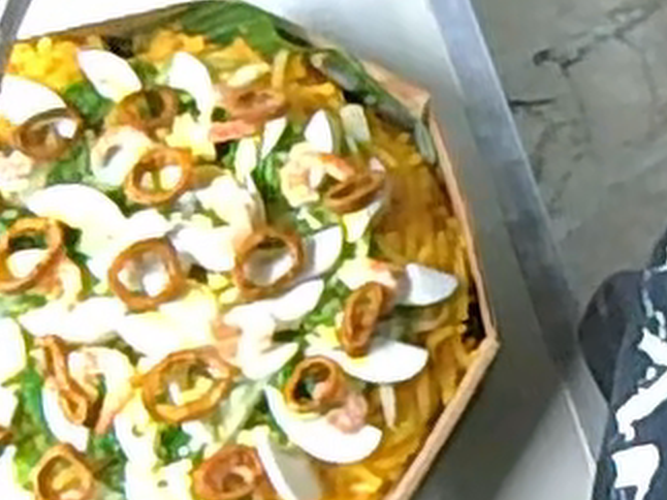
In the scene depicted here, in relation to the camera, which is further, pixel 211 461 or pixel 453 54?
pixel 453 54

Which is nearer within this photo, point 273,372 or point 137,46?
point 273,372

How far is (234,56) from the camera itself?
22.26 inches

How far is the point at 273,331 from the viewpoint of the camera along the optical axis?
52.7cm

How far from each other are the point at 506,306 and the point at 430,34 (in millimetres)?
138

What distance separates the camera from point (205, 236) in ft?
1.765

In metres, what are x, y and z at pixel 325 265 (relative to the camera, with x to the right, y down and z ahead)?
(-0.003, 0.006, 0.536)

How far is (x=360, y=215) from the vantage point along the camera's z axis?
536 millimetres

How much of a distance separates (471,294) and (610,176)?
80.5 centimetres

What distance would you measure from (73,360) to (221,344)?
0.057 metres

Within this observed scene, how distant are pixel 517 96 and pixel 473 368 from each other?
0.861 meters

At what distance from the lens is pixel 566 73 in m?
1.365

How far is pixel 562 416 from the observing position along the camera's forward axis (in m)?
0.562

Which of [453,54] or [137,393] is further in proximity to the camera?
[453,54]

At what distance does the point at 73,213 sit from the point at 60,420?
0.082 meters

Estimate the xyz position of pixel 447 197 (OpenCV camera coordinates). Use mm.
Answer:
(49, -23, 563)

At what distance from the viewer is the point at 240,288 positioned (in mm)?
528

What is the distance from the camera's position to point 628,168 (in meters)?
1.315

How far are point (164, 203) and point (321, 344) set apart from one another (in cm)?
8.5

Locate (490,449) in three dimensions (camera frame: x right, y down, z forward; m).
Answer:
(0.067, 0.085, 0.559)

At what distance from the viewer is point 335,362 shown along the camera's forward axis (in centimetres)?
52.0
